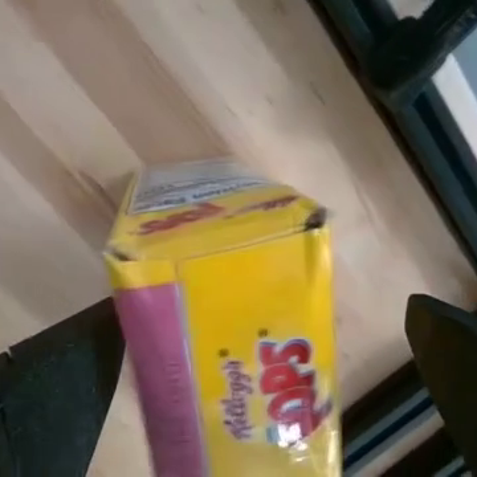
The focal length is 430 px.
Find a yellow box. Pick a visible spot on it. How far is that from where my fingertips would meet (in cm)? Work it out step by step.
Where the fingertips would meet: at (272, 311), depth: about 10.9 cm
Yellow box: at (217, 256), depth: about 7.8 cm
Ahead = object depth - fingertip depth = 7.8 - 10.9 = -3.1 cm
Right of the fingertips: about -1.3 cm
Down from the fingertips: about -1.5 cm
Straight-line distance = sqrt(ahead^2 + right^2 + down^2) = sqrt((-3.1)^2 + (-1.3)^2 + (-1.5)^2) = 3.7 cm
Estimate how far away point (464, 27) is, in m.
0.152
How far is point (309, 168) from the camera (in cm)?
20.4
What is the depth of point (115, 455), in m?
0.231
